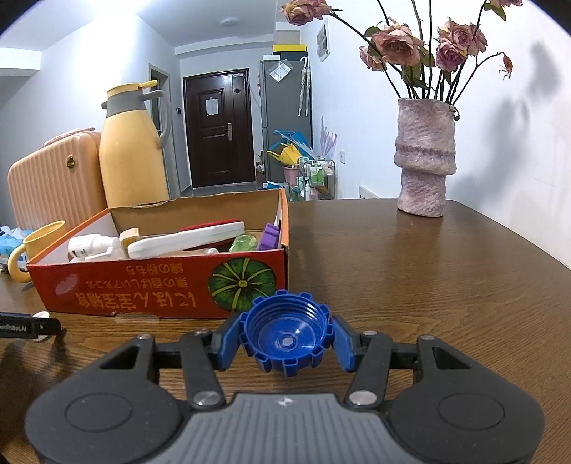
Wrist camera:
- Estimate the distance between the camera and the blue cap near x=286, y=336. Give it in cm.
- 13.8 centimeters
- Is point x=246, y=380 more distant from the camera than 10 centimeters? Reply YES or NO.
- YES
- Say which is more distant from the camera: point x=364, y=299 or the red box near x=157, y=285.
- point x=364, y=299
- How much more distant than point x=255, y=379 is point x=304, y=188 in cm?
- 187.1 centimeters
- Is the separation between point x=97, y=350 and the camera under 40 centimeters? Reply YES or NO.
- YES
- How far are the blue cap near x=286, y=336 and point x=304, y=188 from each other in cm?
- 200.5 centimeters
